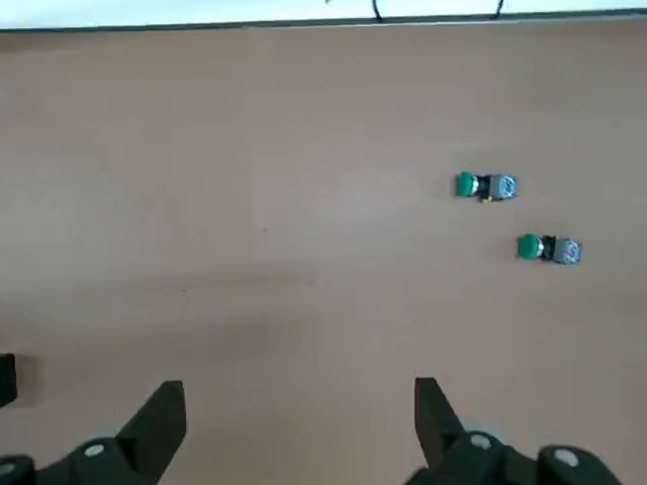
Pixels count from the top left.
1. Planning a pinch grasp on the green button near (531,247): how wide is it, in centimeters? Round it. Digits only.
4
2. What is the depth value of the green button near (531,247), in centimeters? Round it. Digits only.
60
